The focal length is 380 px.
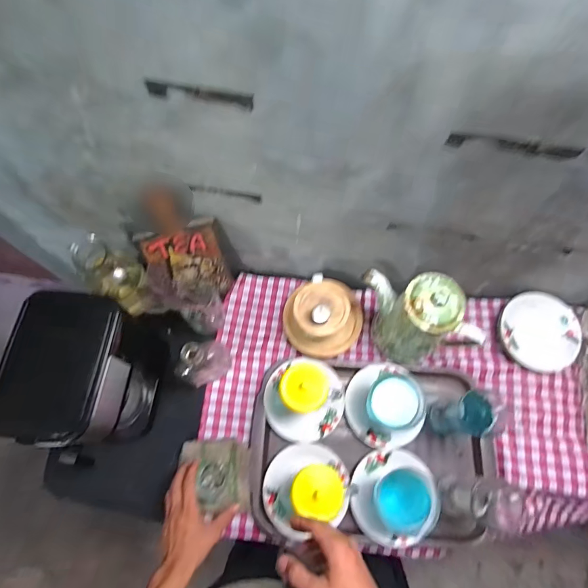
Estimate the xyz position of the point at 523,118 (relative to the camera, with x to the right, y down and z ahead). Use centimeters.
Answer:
(23.7, -18.1, 39.3)

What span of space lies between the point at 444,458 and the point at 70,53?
0.804 metres

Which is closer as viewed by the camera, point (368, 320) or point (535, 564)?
point (368, 320)

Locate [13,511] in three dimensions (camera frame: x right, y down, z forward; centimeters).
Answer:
(-84.2, 65.5, 114.0)

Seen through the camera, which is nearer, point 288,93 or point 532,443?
point 288,93

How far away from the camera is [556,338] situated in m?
0.717

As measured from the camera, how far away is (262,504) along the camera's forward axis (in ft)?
2.119

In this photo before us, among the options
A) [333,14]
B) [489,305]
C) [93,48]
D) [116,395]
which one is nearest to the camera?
[333,14]

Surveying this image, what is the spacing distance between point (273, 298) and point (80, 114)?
1.499 feet

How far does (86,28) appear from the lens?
1.201 ft

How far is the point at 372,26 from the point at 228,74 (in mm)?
150

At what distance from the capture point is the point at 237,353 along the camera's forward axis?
0.751 metres

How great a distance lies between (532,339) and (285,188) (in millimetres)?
545

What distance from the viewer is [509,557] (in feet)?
3.857

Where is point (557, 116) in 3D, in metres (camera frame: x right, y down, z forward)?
(0.266, -0.179, 0.383)

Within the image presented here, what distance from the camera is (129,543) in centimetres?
115.5

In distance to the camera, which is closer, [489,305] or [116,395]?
[116,395]

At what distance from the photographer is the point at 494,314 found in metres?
0.756

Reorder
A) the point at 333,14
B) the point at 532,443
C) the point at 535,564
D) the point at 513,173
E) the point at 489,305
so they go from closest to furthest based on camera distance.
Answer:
1. the point at 333,14
2. the point at 513,173
3. the point at 532,443
4. the point at 489,305
5. the point at 535,564

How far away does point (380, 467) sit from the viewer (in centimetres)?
67.1

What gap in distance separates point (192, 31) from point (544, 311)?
0.744m

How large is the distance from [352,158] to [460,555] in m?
1.323

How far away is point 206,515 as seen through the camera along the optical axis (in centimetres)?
63.8
